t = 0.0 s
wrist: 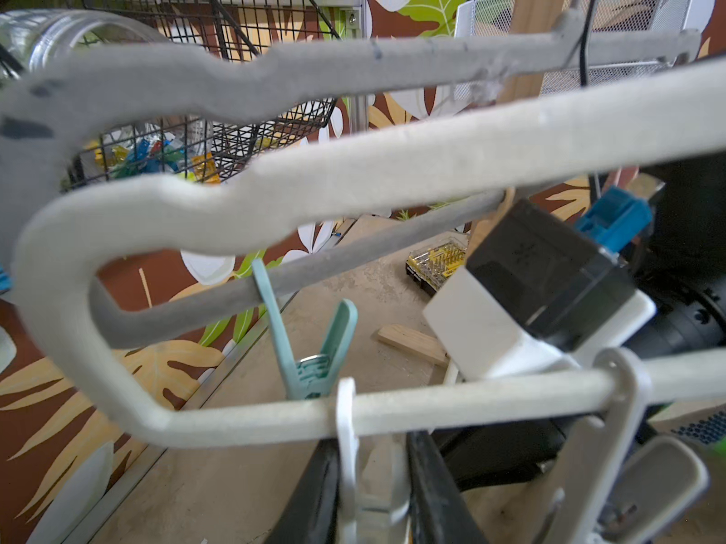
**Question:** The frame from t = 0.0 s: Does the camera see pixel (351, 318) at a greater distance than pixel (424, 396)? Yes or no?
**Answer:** Yes

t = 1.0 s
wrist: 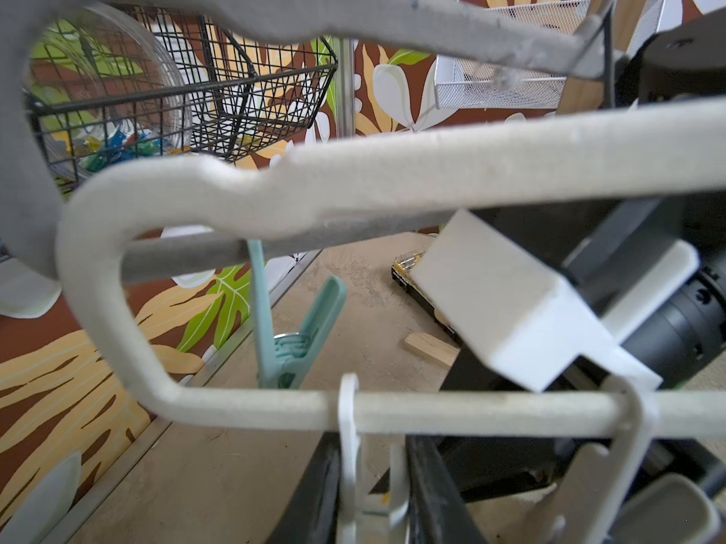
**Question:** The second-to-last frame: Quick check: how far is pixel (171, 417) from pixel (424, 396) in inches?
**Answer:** Approx. 2.7 inches

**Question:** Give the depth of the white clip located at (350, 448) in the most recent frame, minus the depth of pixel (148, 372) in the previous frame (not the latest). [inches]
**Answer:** -11.1 inches

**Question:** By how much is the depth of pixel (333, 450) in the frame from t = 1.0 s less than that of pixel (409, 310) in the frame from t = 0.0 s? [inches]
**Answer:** 16.1 inches

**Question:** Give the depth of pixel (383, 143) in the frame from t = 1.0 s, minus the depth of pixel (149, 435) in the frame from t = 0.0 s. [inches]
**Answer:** -1.4 inches

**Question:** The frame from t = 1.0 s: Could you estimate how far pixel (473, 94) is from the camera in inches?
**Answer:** Approx. 21.6 inches

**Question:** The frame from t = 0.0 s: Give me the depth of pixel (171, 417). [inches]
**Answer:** Approx. 3.4 inches

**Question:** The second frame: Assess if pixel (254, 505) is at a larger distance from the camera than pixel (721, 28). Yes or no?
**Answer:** Yes

